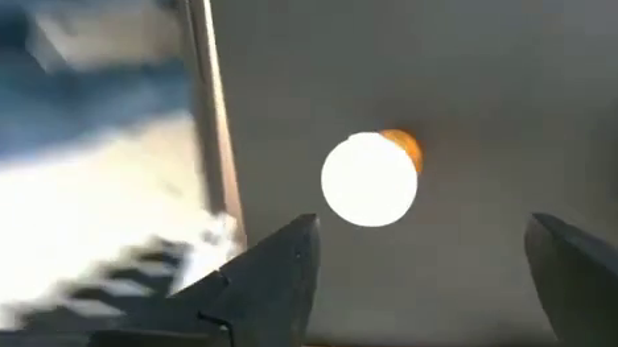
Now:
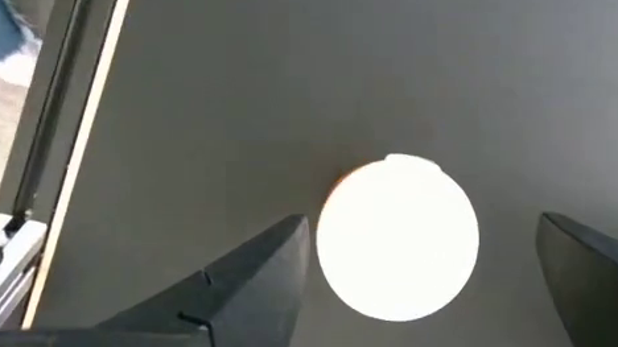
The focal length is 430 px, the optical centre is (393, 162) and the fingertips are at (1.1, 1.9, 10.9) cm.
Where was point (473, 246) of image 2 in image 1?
[410, 175]
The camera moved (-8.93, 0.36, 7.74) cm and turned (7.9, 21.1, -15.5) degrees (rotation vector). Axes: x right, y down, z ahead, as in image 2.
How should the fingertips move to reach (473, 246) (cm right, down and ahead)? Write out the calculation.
Match in image 1: (410, 175)
Lens distortion: small
Without the rotation = (410, 175) rotated by (-7.9, -21.1, 15.5) degrees = (234, 219)
Disparity in x = 234 - 473 = -239 px
Pixels from centre = 234 - 393 = -159 px
Depth = (focal length * move right - pixels from centre * move ahead) / disparity = (430 * (-8.93) - (-159) * 7.74) / (-239) = (-3839.9 - (-1230.66)) / (-239) = -2609.24 / (-239) = 10.9 cm
Right of the camera = (x - centre x) * depth / focal length = (473 - 393) * 10.9 / 430 = 2.0 cm
Down from the camera = (y - centre y) * depth / focal length = (246 - 162) * 10.9 / 430 = 2.1 cm
From the fingertips = (right, down, depth) - fingertips = (2.0, 2.1, 10.9) - (1.1, 1.9, 10.9) = (0.9, 0.2, 0.0) cm
Between the fingers? yes
